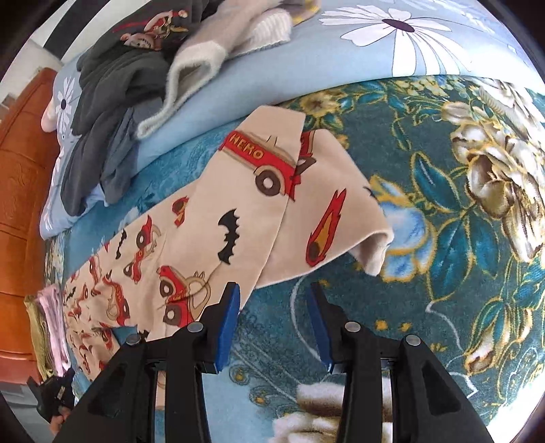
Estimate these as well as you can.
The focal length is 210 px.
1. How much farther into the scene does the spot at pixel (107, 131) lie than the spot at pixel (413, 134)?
Approximately 25 millimeters.
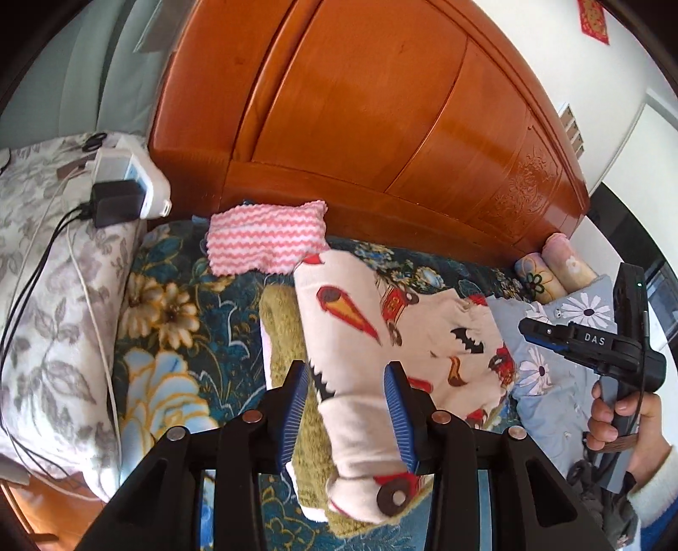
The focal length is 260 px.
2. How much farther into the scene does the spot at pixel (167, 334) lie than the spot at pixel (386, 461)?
Approximately 133 millimeters.
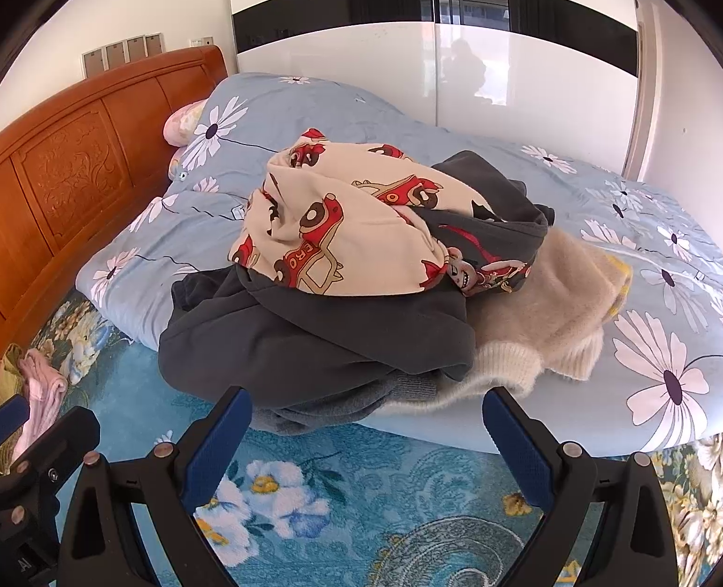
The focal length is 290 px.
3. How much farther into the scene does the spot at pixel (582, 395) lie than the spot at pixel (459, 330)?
Approximately 28 millimeters.
